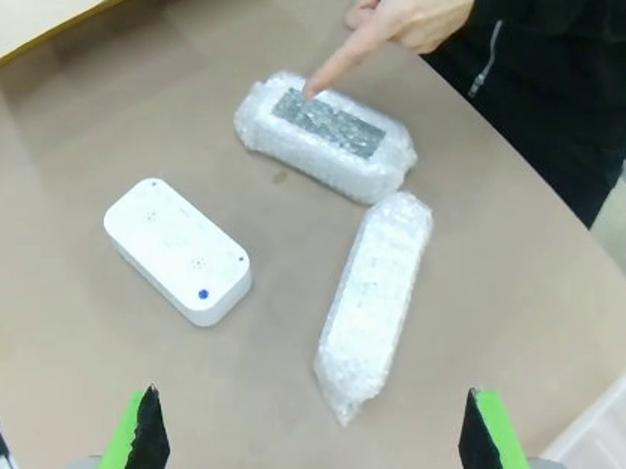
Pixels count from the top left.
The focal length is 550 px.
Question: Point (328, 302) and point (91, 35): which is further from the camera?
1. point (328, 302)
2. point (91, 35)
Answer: 2. point (91, 35)

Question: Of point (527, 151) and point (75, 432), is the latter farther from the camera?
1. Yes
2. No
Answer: 2. No

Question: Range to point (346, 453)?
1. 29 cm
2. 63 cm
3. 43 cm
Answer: 3. 43 cm

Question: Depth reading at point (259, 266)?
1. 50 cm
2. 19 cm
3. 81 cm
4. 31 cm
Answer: 1. 50 cm

